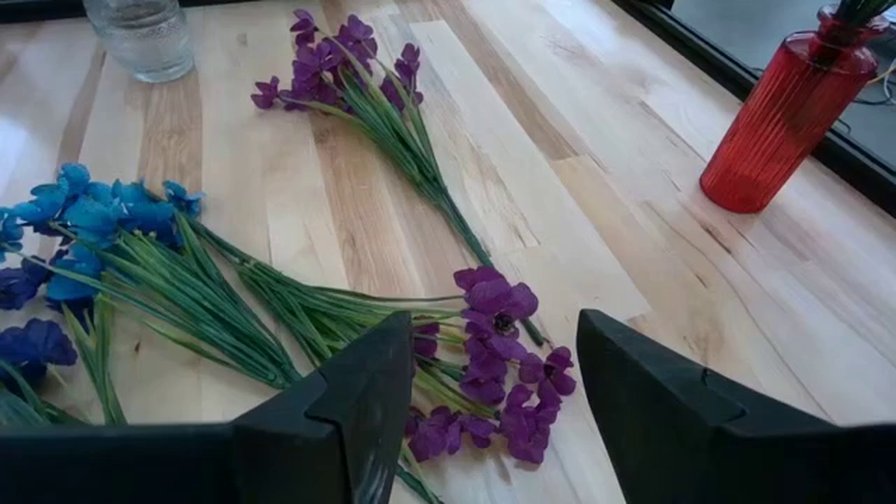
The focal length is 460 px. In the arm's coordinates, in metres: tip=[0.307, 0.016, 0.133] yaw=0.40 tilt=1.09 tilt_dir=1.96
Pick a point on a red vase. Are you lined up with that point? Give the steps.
Red vase: pixel (822, 67)
Spot straight below the gripper: (476, 491)
Offset right in the picture ~ 0.204 m
Offset up in the picture ~ 0.197 m
Picture right, in the arm's axes = (cos(yaw), sin(yaw)) = (cos(0.40), sin(0.40)) = (0.921, 0.389)
Picture up, in the arm's axes = (-sin(yaw), cos(yaw)) = (-0.389, 0.921)
Move = offset right * picture right + offset up * picture up = 0.204 * (0.921, 0.389) + 0.197 * (-0.389, 0.921) = (0.111, 0.261) m
Target = tip + move = (0.307, 0.016) + (0.111, 0.261) = (0.418, 0.277) m
Distance to move = sqrt(0.111**2 + 0.261**2) = 0.284 m
Lined up (within 0.02 m)? 0.284 >= 0.02, so no
